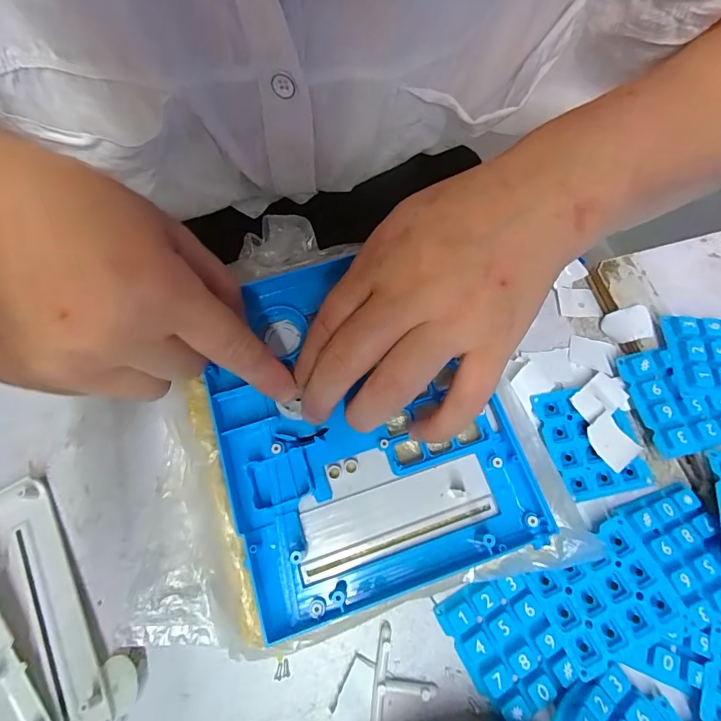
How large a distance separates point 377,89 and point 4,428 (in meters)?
0.27

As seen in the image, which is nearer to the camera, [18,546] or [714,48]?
[714,48]

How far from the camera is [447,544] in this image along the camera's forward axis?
0.21 metres

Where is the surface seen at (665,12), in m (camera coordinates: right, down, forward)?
(0.154, -0.176, 0.212)

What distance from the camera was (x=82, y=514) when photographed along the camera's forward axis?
23.8 centimetres

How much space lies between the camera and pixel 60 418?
0.835 feet

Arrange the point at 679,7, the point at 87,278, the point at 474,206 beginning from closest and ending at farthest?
the point at 87,278
the point at 474,206
the point at 679,7

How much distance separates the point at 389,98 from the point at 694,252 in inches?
8.86

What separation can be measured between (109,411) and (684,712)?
0.32 meters

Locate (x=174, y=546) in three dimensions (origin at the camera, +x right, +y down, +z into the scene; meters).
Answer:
(-0.093, 0.093, 0.226)

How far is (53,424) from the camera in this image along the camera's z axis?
0.832 ft

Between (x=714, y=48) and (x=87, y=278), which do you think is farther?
(x=714, y=48)

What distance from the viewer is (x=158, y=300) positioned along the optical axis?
15.5cm

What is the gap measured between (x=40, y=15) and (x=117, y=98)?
0.04m

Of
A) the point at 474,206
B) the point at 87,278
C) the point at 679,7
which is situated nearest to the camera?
the point at 87,278

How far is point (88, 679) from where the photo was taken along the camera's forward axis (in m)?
0.21

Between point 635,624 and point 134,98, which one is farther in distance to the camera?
point 635,624

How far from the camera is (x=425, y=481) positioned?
21.8 cm

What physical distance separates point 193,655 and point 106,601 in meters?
0.05

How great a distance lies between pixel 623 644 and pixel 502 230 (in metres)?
0.20

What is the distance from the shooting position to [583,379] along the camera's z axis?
10.38 inches

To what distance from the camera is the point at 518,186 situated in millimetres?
184

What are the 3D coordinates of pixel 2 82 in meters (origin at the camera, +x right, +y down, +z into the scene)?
(-0.155, -0.121, 0.185)
